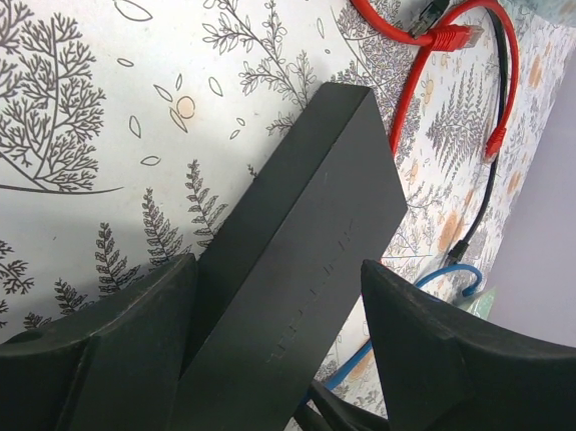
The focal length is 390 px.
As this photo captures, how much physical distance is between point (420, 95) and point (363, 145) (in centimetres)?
11.9

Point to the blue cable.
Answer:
(474, 272)

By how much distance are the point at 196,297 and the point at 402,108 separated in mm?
172

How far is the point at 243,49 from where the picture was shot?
0.464ft

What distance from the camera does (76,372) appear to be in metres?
0.063

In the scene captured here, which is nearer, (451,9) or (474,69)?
(451,9)

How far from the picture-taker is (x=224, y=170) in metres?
0.152

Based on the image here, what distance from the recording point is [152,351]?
0.325 feet

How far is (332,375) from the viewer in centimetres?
29.7

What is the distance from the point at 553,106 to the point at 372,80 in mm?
704

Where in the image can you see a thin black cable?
(488,193)

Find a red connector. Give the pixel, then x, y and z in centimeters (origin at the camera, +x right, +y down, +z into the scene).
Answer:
(455, 38), at (9.7, -10.3, 22.9)

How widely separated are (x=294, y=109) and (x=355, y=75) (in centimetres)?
4.9

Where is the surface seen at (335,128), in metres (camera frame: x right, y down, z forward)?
(0.019, -0.035, 0.161)

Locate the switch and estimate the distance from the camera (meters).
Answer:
(300, 266), 0.167 meters

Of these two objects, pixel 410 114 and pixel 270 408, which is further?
pixel 410 114

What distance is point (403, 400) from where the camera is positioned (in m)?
0.098

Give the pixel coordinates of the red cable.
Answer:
(410, 96)

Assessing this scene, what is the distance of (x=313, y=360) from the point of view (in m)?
0.205

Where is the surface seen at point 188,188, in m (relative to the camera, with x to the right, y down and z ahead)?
(-0.036, -0.010, 0.141)

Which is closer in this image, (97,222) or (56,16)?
(56,16)

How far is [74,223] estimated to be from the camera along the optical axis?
113 millimetres
